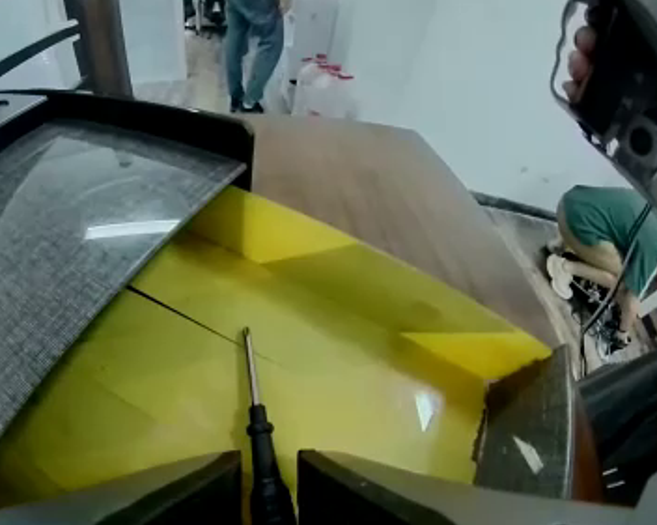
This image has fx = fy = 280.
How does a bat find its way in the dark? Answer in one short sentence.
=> Many bats use echolocation, listening for echoes of the sounds they make.
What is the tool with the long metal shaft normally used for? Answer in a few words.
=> Turning screws
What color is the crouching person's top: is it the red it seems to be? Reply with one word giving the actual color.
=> Green
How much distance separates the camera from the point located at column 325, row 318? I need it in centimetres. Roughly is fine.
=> 15 centimetres
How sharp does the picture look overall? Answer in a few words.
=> Somewhat soft and blurry
